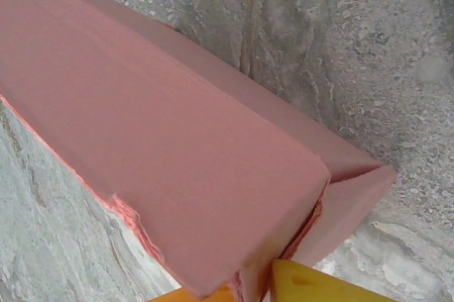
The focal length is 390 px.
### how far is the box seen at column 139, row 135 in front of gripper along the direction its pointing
10 mm

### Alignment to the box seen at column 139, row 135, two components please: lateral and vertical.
28 mm to the left, 34 mm up

